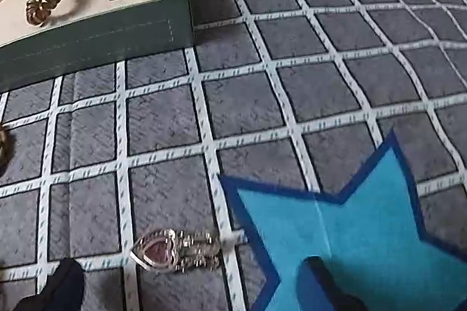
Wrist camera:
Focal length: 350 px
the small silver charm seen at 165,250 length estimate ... 35 millimetres
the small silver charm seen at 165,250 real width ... 16 millimetres
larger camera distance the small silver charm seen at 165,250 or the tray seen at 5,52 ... the tray
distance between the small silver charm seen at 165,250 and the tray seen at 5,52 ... 138 millimetres
